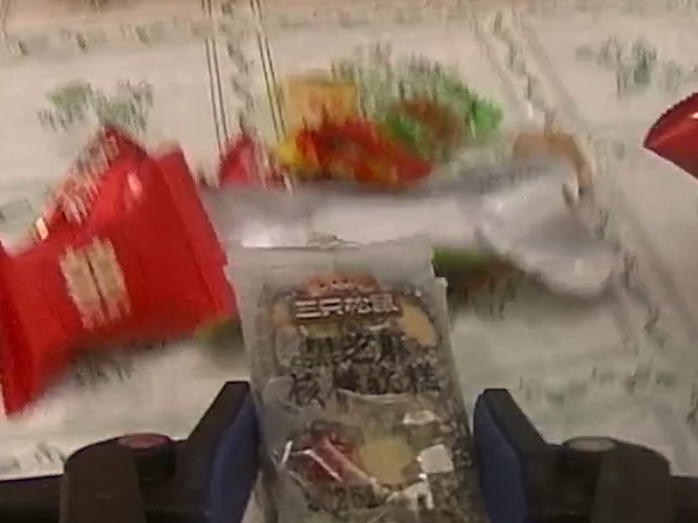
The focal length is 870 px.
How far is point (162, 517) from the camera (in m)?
0.09
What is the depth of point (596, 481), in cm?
9.4
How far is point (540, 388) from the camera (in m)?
0.22
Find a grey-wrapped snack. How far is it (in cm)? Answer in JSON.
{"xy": [513, 211], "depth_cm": 23.0}
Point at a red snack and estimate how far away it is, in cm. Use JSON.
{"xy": [125, 263], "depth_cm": 20.0}
